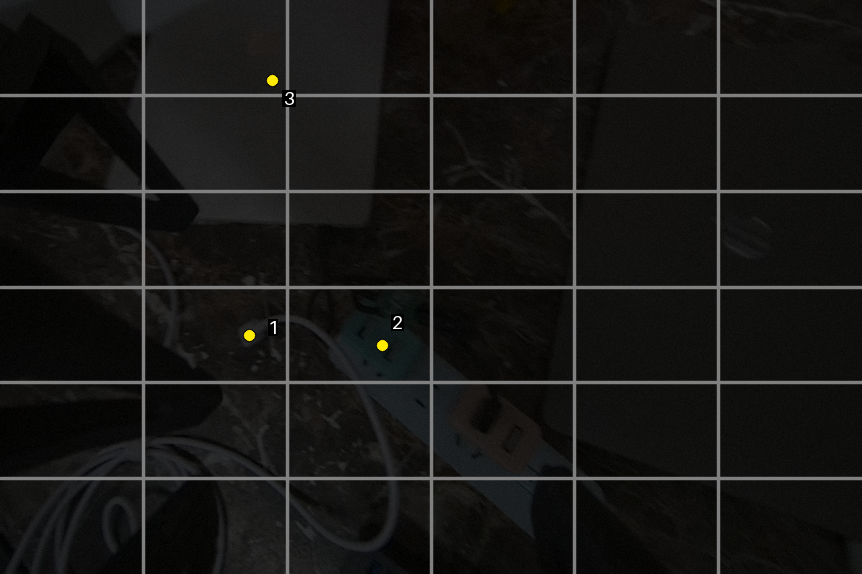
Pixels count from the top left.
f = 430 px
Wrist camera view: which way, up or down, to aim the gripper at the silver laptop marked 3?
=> up
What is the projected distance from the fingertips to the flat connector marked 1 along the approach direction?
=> 17.6 centimetres
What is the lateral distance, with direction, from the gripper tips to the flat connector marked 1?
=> left: 9.1 centimetres
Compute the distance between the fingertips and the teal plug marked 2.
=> 12.9 centimetres
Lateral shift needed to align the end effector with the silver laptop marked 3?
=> left: 9.0 centimetres
